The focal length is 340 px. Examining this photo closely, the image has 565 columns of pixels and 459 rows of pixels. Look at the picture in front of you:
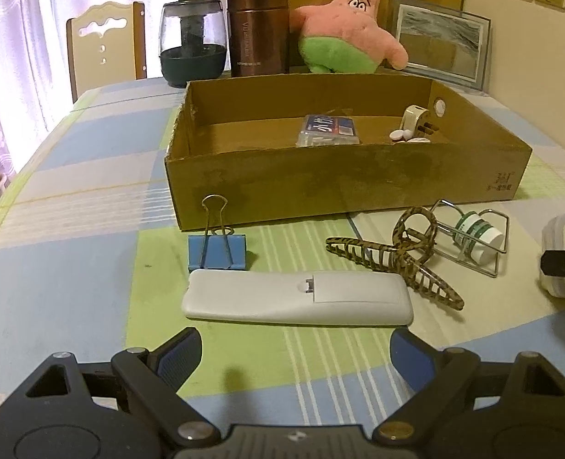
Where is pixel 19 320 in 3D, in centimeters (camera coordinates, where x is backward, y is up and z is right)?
(-19.2, -6.4, -19.8)

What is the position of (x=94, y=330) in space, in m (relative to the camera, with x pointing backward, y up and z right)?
(-0.195, -0.064, -0.125)

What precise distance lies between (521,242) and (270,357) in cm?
24.8

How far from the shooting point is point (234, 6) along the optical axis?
50.4 centimetres

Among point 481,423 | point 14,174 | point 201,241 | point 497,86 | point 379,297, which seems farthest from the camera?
point 14,174

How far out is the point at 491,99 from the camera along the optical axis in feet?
1.96

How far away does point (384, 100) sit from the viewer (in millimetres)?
443

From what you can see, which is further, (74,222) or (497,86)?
(497,86)

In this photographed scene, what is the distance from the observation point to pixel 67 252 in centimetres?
24.9

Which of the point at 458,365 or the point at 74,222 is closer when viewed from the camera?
the point at 458,365

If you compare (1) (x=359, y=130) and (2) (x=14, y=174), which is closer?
(1) (x=359, y=130)

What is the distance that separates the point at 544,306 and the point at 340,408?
0.18m

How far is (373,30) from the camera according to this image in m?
0.54

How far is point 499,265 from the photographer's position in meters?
0.24

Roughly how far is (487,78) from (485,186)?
0.51 metres

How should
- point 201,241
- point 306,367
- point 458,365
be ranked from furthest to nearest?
1. point 201,241
2. point 306,367
3. point 458,365

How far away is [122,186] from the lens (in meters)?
0.32

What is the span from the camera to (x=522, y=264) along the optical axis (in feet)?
0.79

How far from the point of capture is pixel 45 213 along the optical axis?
289 mm

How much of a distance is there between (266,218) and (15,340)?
219 mm

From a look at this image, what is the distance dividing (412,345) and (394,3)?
747 mm

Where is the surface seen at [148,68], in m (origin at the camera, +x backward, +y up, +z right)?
(-1.151, 0.629, -0.519)

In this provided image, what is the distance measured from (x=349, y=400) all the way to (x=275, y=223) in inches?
6.13
